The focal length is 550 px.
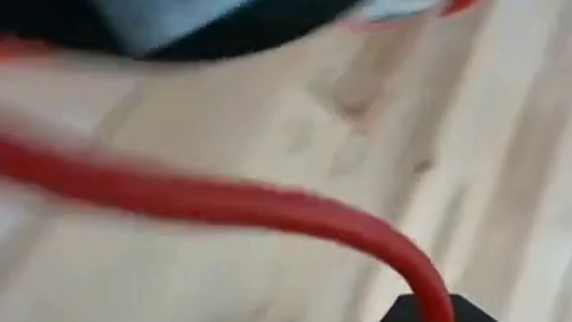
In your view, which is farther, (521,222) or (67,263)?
(521,222)

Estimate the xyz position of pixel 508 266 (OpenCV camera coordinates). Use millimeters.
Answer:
(128, 60, 299)

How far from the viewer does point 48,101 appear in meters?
0.192

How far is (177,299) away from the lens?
0.662 ft

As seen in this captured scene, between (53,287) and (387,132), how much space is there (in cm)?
15.6

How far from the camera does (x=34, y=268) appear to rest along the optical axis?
0.596 ft

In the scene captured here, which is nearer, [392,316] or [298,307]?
[392,316]

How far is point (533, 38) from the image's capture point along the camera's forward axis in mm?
339

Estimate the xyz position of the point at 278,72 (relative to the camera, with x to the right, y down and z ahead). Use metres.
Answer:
(-0.002, -0.036, 0.238)

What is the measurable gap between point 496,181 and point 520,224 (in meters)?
0.033

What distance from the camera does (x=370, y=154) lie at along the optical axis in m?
0.258

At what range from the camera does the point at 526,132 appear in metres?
0.324

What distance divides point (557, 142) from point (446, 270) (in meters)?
0.135

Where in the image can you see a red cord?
[160,193]

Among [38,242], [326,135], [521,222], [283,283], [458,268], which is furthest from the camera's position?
[521,222]

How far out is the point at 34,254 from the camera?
0.182 m

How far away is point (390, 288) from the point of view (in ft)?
0.828

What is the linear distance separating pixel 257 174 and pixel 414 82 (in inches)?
4.06
